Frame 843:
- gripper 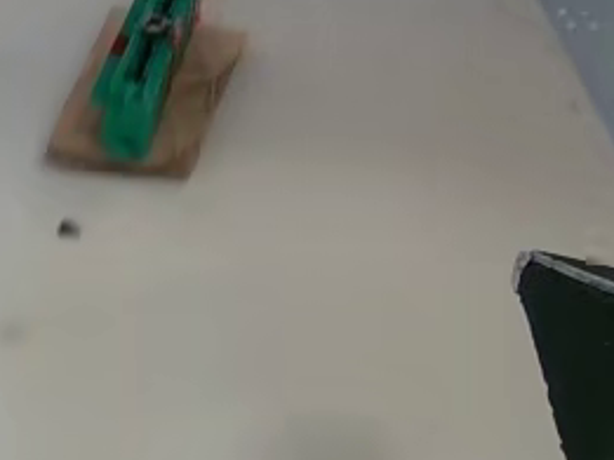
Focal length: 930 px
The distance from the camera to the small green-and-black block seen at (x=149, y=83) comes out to 171 millimeters.
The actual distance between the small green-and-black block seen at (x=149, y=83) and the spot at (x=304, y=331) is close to 55 millimeters.
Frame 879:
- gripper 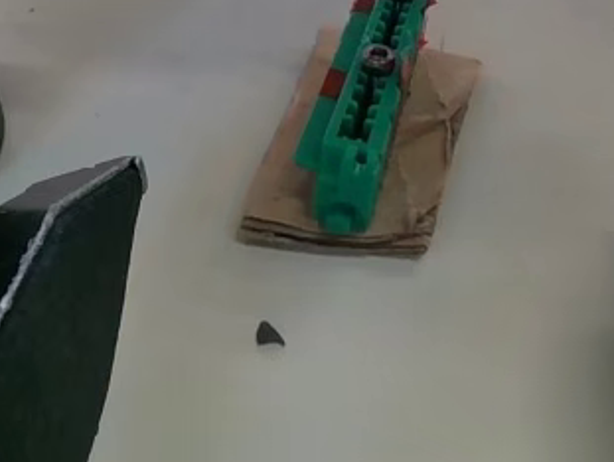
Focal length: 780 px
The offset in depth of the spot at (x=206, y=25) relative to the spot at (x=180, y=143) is 23 millimeters.
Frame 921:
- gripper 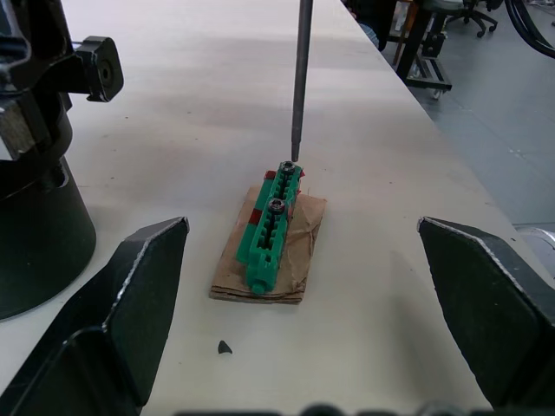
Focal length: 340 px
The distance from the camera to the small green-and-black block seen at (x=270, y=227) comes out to 112 millimeters.
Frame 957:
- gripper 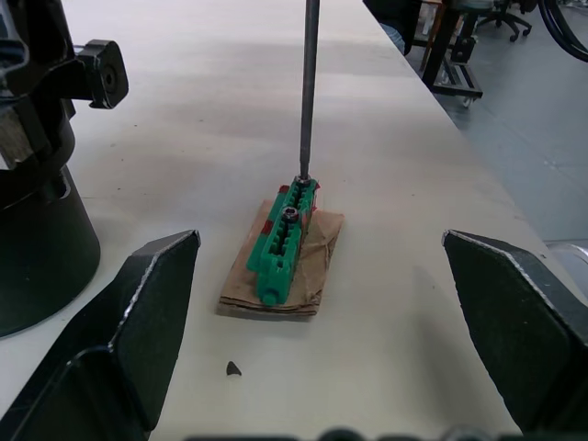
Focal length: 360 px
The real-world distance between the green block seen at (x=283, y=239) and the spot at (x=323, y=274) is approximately 17 millimeters.
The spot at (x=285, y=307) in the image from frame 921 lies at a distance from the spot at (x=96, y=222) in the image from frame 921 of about 78 millimeters.
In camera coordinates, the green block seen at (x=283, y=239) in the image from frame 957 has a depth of 113 millimeters.
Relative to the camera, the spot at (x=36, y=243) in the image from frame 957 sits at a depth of 86 millimeters.
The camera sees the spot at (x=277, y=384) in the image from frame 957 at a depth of 92 millimeters.
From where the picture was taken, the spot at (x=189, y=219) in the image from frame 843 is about 169 millimeters away.
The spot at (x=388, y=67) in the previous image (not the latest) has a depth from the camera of 269 millimeters.
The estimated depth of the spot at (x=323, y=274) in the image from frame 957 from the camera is 115 millimeters.
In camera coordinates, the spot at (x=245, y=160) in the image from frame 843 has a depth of 183 millimeters.
